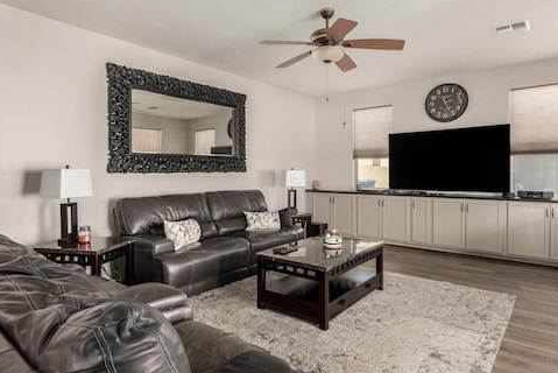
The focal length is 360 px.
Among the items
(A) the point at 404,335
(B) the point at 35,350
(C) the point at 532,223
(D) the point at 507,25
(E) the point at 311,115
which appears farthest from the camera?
(E) the point at 311,115

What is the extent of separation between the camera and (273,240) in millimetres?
4317

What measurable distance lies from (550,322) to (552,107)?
10.4ft

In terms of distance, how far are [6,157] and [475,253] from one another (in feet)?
19.0

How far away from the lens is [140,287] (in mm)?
2076

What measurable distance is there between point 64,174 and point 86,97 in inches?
42.8

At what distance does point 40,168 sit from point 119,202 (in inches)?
32.1

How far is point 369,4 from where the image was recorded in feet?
10.1

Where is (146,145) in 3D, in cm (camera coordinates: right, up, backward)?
(-156, 49, -410)

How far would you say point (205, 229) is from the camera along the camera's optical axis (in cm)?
425

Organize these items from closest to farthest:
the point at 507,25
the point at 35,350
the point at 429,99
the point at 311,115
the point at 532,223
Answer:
the point at 35,350
the point at 507,25
the point at 532,223
the point at 429,99
the point at 311,115

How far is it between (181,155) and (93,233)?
1.41m

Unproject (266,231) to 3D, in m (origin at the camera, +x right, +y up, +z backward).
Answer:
(-0.17, -0.57, -4.59)

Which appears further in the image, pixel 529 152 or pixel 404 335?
pixel 529 152

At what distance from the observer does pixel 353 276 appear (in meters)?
3.68

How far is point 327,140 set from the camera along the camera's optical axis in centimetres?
697

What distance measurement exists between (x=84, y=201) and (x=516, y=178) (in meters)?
5.55

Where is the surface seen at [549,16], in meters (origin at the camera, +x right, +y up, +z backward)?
(2.52, 1.59, -3.51)

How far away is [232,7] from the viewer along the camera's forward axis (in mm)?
3087

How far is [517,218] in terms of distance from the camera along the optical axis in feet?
16.4

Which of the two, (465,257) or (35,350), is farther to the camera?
(465,257)

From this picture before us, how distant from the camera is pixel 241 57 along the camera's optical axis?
4487 mm

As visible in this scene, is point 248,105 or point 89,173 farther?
point 248,105
